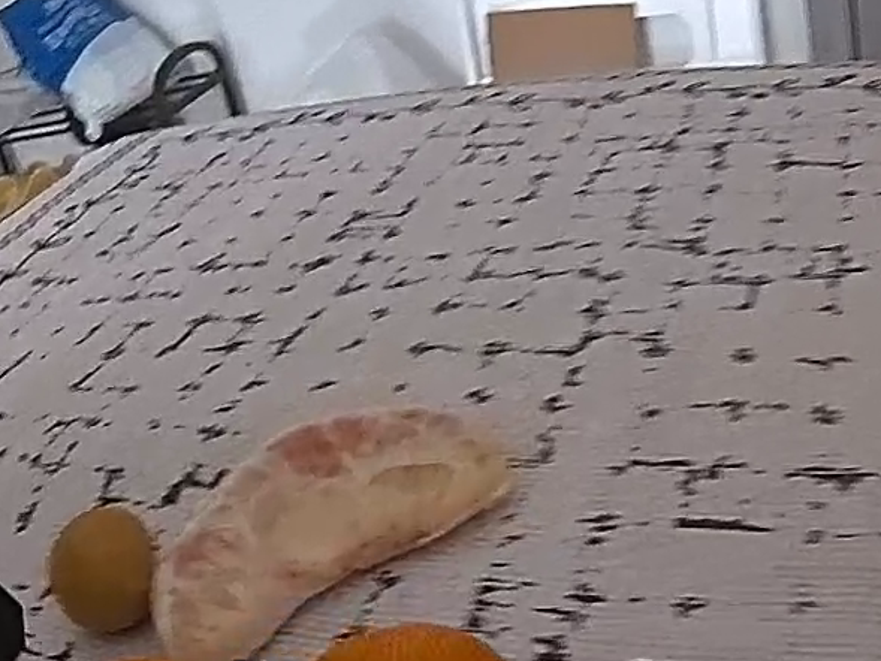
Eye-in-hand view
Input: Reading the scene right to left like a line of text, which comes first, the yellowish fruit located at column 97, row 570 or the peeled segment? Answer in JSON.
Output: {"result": "the peeled segment"}
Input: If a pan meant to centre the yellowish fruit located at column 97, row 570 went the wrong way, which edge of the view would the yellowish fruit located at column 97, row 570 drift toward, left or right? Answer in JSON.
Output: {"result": "left"}
